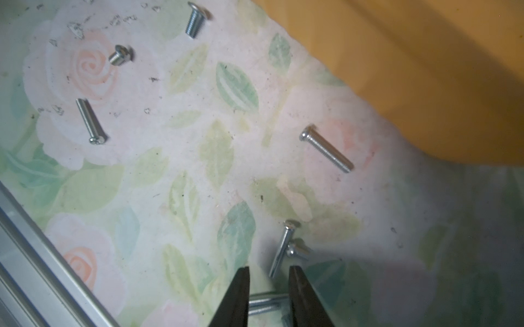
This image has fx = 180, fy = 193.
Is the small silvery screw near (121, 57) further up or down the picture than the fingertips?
up
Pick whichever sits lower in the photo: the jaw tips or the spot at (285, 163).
the jaw tips
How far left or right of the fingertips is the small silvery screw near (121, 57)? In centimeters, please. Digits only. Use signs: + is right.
-9.6
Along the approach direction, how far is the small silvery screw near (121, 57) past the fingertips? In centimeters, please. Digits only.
7.6
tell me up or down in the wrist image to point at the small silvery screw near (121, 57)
up
